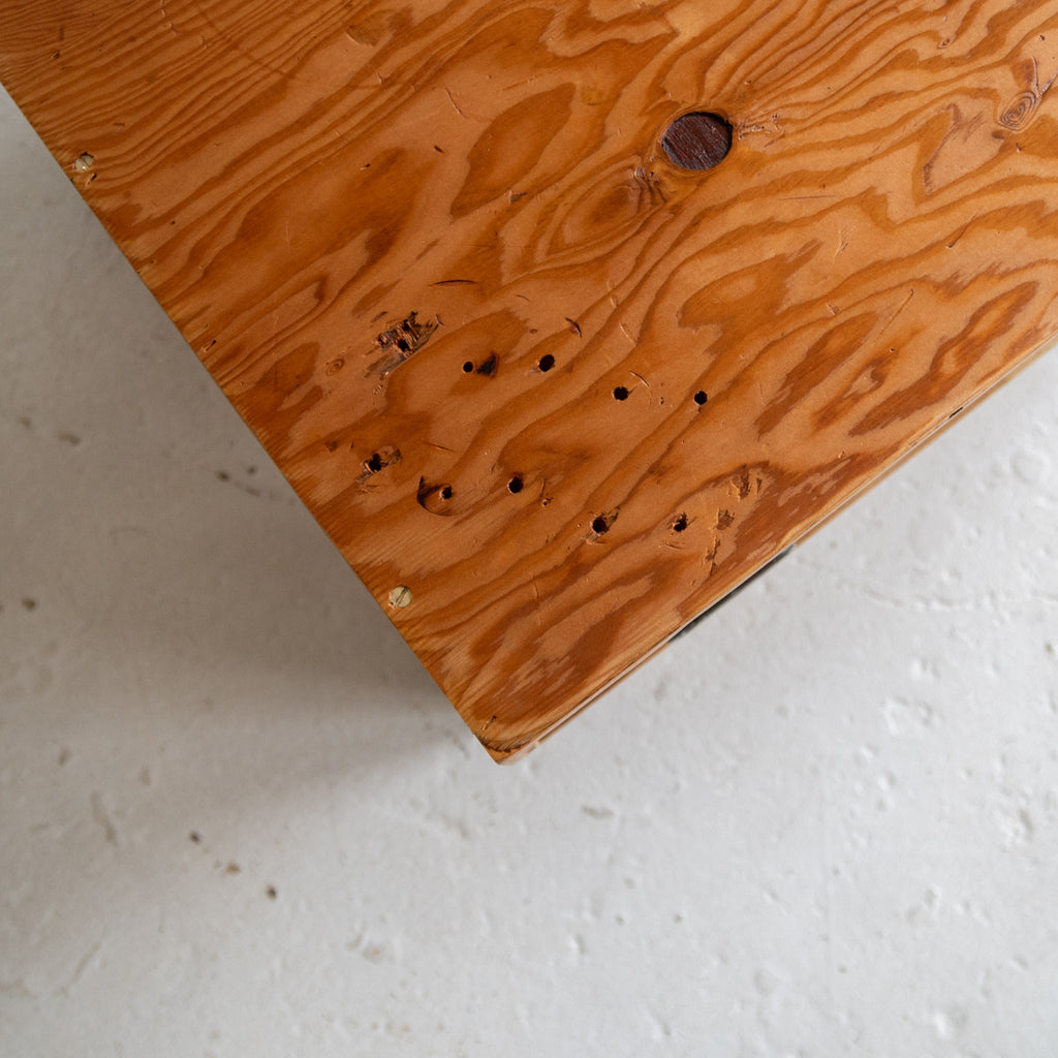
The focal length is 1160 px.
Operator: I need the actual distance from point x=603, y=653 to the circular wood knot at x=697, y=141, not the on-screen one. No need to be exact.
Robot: 0.19 m
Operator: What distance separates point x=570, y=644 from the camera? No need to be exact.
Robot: 0.40 m
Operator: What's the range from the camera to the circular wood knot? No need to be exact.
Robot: 0.41 m
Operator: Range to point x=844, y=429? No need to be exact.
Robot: 0.41 m
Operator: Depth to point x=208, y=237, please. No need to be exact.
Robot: 0.41 m
